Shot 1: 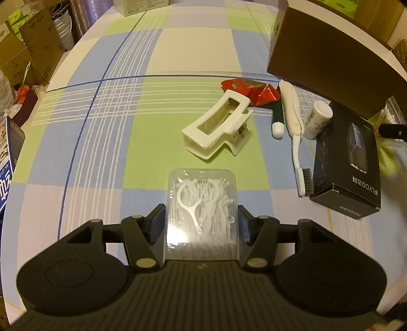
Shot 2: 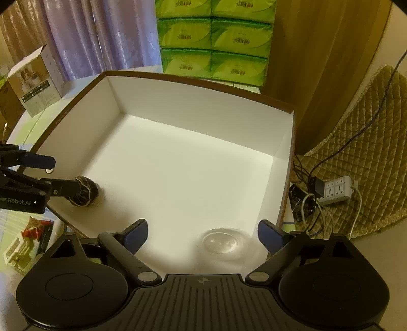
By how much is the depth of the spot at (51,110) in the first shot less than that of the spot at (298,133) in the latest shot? 0.532 meters.
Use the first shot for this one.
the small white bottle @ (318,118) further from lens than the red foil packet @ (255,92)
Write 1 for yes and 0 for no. 0
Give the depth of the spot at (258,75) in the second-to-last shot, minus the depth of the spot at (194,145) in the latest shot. -0.074 meters.
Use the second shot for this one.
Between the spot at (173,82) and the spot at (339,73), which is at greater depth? The spot at (339,73).
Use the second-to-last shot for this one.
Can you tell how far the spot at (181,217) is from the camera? 0.130 meters.
